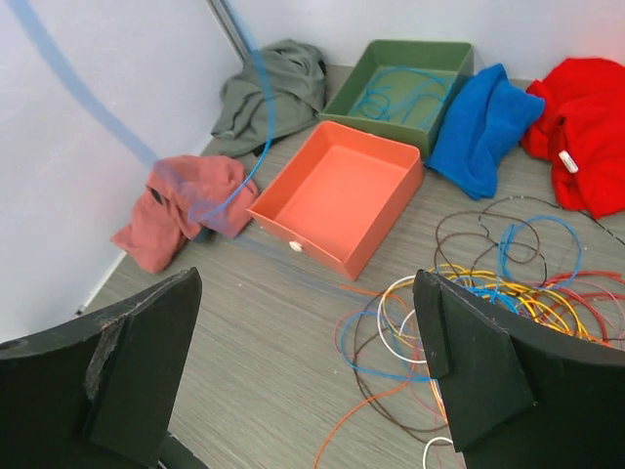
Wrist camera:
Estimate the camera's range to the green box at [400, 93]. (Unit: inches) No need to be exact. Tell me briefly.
From the viewpoint of this photo, the green box at [400, 93] is 26 in away.
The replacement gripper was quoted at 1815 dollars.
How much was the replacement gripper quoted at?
1815 dollars
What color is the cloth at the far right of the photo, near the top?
That cloth is red.
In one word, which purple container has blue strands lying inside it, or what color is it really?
Green
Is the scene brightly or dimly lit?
The scene is brightly lit.
